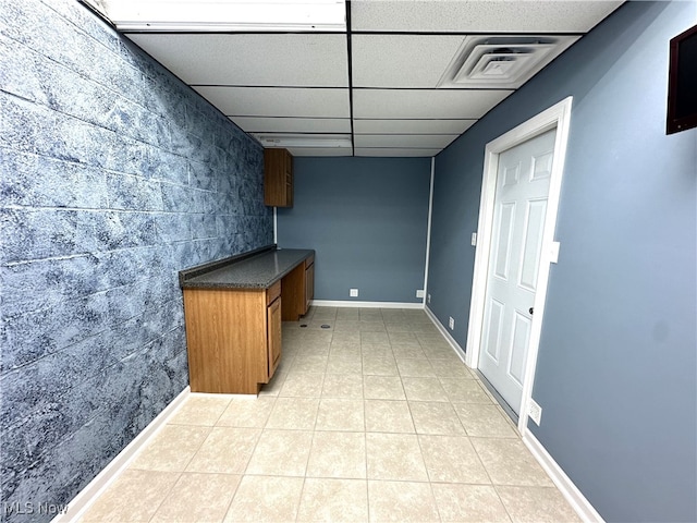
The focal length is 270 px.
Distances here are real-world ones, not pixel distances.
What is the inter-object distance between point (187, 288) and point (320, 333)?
173 cm

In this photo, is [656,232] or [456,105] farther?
[456,105]

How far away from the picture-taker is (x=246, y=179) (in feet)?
9.92

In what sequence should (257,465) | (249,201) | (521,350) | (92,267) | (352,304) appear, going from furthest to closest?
(352,304), (249,201), (521,350), (257,465), (92,267)

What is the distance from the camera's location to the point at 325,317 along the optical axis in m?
3.86

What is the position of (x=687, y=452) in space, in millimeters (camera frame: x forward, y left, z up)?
(877, -1101, -620)

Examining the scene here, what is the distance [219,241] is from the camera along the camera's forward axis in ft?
8.05

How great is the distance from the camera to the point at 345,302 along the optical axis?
4.36 m

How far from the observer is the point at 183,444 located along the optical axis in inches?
64.8

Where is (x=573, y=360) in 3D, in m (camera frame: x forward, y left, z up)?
(1.36, -1.13, -0.50)

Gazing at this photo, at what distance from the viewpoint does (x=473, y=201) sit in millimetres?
2641

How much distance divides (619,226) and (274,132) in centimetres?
290

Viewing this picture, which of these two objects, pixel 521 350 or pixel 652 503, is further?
pixel 521 350

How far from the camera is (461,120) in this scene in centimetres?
246

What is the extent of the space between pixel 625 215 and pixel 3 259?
7.65ft

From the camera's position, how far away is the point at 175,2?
120 centimetres

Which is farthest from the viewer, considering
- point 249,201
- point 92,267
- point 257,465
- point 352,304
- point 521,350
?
point 352,304

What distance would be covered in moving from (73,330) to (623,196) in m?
2.40

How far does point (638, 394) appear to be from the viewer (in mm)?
1040

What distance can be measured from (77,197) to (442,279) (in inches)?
134

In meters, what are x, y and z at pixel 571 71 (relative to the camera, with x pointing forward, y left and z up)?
(1.39, -1.15, 0.98)

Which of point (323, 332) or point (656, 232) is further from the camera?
point (323, 332)

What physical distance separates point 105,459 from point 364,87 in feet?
8.57
